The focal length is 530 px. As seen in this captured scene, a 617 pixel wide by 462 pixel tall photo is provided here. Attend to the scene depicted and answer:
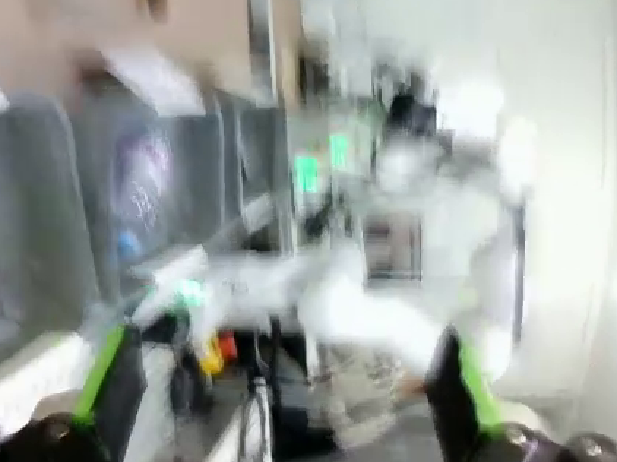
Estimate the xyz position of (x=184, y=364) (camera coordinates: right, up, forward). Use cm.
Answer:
(-27.2, -30.2, 114.1)

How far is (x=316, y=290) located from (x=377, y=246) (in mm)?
2201

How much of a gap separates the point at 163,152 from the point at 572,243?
3.59m

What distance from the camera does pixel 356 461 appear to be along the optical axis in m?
2.90

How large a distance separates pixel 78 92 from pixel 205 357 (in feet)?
2.47

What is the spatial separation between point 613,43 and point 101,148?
3775 millimetres

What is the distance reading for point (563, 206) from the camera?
3.55 meters

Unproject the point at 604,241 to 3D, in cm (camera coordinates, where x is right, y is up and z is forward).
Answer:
(217.5, -9.4, 347.8)

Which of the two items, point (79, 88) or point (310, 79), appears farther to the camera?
point (310, 79)

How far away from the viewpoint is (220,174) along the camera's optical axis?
2.470 ft

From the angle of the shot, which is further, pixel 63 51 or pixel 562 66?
pixel 562 66

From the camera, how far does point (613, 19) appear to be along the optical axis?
3.10m

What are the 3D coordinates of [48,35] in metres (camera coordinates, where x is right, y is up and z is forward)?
(-0.277, 0.212, 0.498)

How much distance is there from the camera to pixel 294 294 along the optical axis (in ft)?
3.41

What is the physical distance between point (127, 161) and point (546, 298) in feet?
12.37

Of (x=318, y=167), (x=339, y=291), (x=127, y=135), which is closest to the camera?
(x=127, y=135)

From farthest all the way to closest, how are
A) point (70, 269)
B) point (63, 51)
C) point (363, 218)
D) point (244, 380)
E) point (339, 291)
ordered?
point (363, 218), point (244, 380), point (339, 291), point (63, 51), point (70, 269)

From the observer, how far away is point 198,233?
0.76 metres

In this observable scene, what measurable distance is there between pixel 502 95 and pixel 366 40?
1.07 m

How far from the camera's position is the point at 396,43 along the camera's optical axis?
3666 millimetres

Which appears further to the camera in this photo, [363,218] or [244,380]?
[363,218]

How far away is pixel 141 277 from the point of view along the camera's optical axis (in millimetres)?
604

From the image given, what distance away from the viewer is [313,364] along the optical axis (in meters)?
2.40
